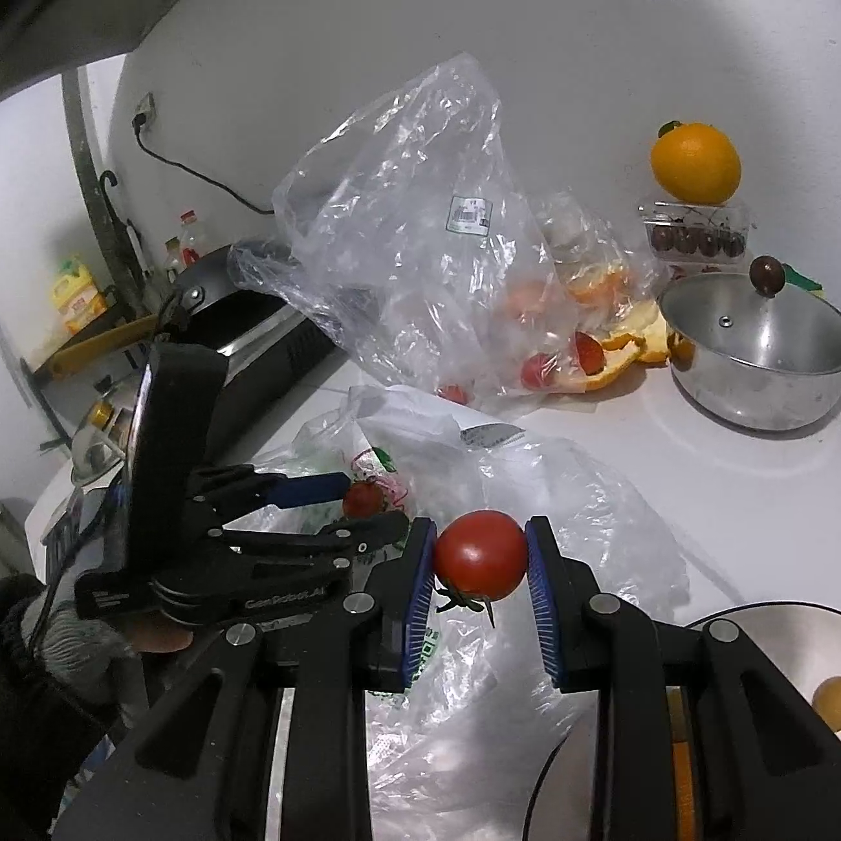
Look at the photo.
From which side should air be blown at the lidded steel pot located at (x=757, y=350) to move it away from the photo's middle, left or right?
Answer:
Left.
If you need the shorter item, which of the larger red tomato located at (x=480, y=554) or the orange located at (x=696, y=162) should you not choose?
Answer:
The orange.
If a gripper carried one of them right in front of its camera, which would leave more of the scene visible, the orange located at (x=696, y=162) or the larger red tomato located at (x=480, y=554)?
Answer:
The larger red tomato.
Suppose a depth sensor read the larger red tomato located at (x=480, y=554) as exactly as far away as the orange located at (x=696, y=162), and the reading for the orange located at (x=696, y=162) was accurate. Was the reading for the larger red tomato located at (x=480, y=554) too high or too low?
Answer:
Too high.
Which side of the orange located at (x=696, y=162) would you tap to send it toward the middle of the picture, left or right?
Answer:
Right.
